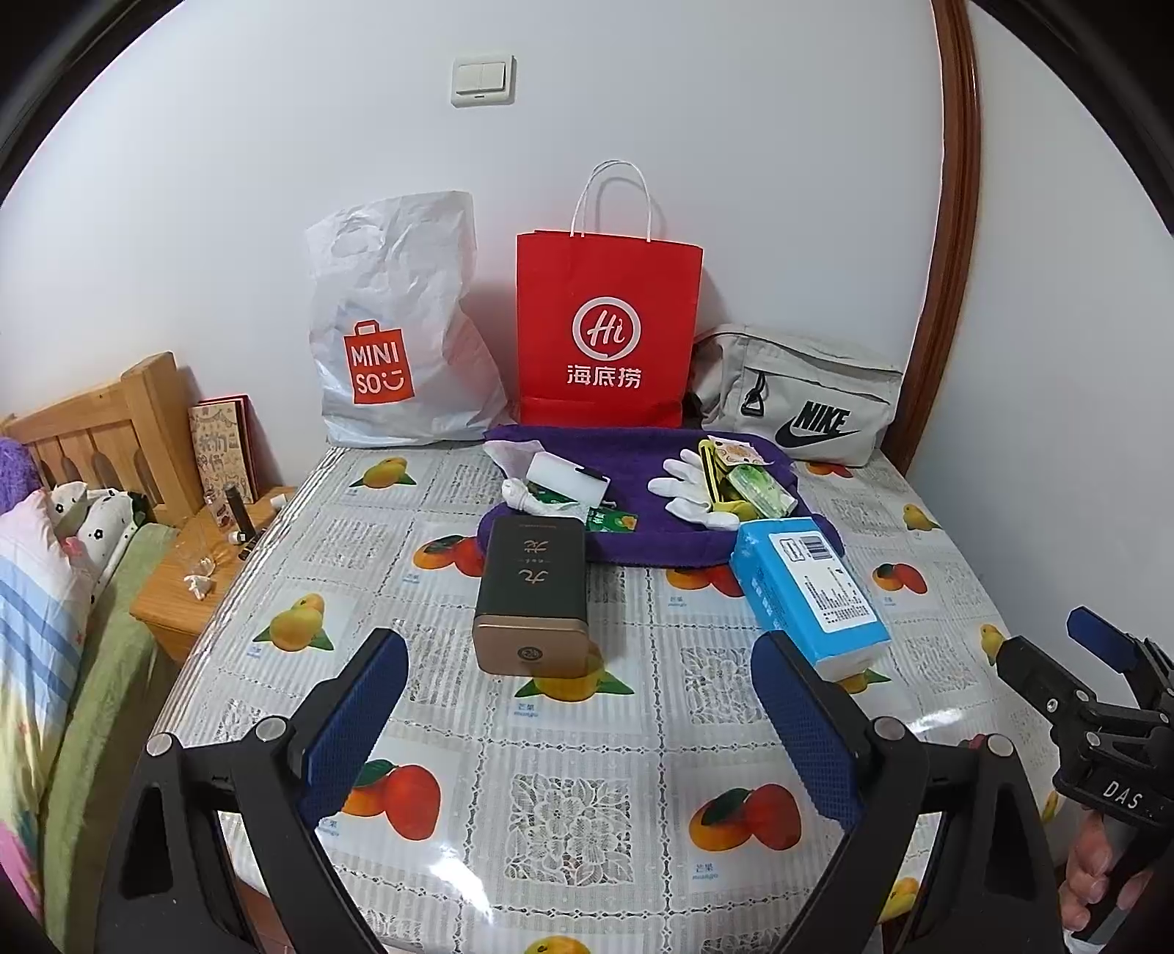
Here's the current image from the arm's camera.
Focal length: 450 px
Asked to hand over the left-hand one of the two as seen in the picture, which would you give, the blue tissue pack or the white sponge block at (569, 478)? Return JSON.
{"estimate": "the white sponge block"}

If things can only be pushed leftward in the camera's view, which of the white sponge block at (569, 478) or the grey Nike pouch should be pushed to widen the gap between them? Return JSON.
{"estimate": "the white sponge block"}

Should the camera swing right or left to carry the grey Nike pouch away from the centre of the view? Return JSON.
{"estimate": "left"}

Pulling the blue tissue pack to centre it in the picture: is the trailing edge its right or left side? Return JSON.
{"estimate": "right"}

